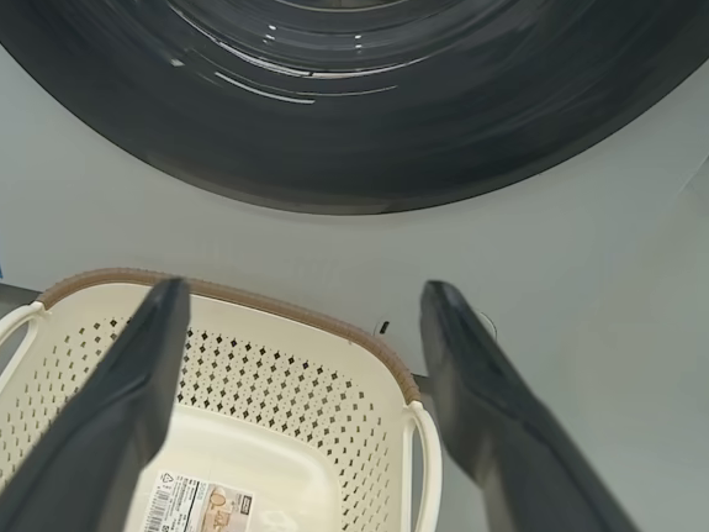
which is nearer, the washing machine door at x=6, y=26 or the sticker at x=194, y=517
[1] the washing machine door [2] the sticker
1

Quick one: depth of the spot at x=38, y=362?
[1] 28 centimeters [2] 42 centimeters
2

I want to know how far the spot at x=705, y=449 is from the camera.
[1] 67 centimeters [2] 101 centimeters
1

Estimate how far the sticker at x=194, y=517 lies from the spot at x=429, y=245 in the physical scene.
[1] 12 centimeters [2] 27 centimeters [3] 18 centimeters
2

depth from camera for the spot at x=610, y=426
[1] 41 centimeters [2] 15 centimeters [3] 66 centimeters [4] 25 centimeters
3

